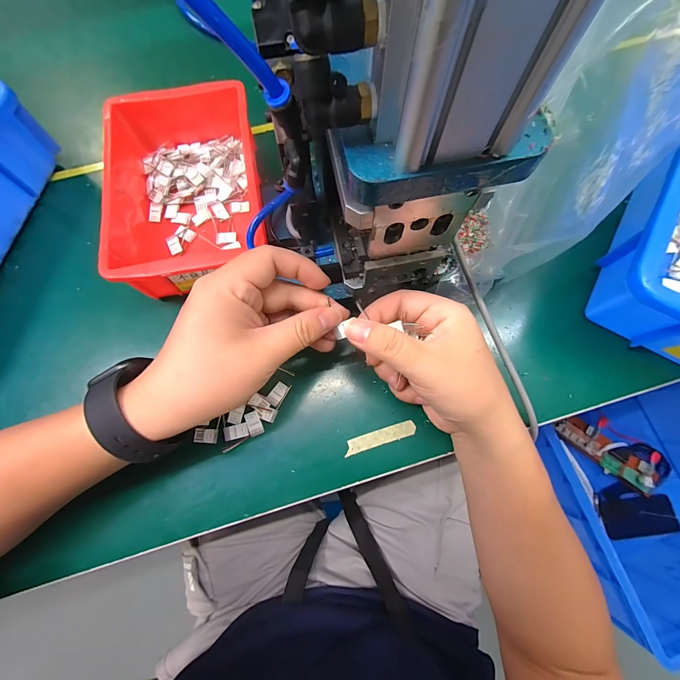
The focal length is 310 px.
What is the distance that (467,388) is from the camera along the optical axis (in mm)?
198

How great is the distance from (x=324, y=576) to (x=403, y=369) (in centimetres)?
34.4

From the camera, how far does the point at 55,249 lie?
12.49 inches

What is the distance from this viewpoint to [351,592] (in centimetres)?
37.2

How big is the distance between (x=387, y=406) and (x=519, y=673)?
23.5cm

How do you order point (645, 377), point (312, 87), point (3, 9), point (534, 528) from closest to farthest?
point (312, 87) < point (534, 528) < point (645, 377) < point (3, 9)

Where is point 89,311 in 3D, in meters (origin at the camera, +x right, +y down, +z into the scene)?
(-0.242, -0.027, 0.298)

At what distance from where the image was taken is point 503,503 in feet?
0.73

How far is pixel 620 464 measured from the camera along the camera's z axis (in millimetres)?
712

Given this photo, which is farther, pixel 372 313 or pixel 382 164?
pixel 372 313

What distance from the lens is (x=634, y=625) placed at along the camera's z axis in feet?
1.61

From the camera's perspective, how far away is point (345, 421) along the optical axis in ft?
0.89

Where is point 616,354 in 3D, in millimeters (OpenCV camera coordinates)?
(252, 13, 281)

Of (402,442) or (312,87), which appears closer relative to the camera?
(312,87)

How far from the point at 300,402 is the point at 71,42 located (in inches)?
21.93

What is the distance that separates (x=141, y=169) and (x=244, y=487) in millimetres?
337

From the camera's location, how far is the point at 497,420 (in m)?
0.20

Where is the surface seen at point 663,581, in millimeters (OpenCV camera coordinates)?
(604, 450, 574)

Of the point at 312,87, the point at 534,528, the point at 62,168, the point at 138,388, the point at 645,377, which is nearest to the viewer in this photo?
the point at 312,87

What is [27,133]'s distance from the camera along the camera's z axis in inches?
12.22

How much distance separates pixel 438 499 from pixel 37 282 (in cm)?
52.4

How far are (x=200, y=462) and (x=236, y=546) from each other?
0.748 ft

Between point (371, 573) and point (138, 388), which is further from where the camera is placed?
point (371, 573)
